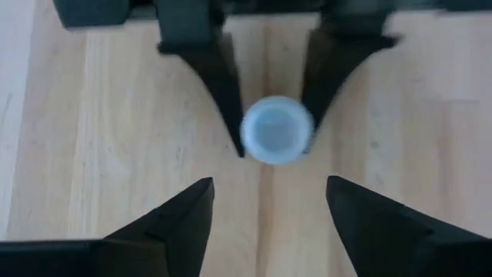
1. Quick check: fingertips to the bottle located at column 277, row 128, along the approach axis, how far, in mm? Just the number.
16
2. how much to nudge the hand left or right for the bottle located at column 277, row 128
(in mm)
right by 4
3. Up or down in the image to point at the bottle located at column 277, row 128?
up
